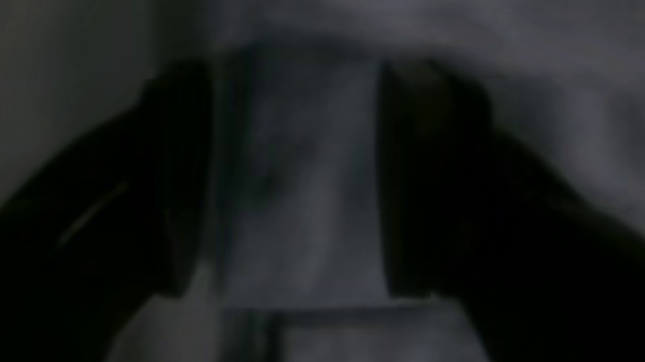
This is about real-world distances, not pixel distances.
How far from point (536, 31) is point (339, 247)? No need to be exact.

Approx. 3 in

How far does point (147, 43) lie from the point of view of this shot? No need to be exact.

Approx. 5 in

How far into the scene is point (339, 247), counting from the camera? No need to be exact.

Approx. 6 in

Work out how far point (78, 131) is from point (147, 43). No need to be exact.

Approx. 1 in

